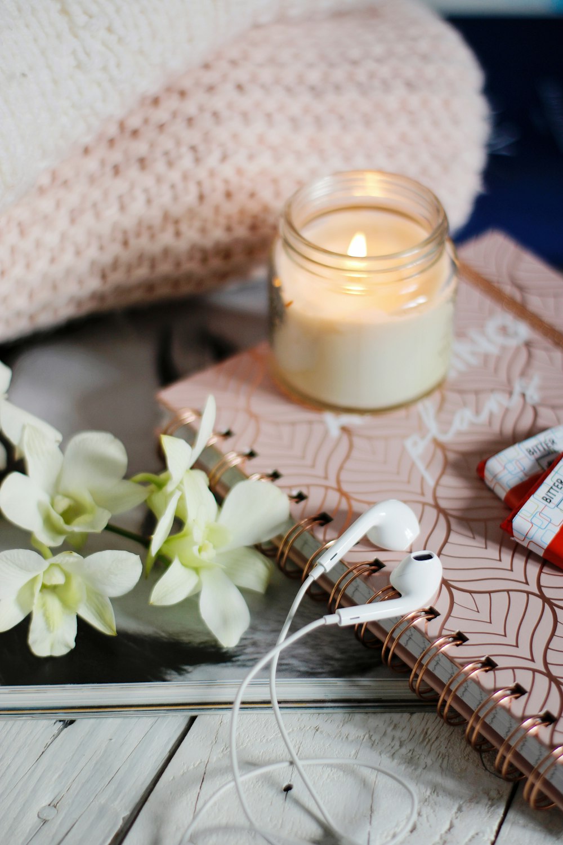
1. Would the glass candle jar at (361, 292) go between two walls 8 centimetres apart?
Yes.
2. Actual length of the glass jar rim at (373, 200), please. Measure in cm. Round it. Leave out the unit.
5
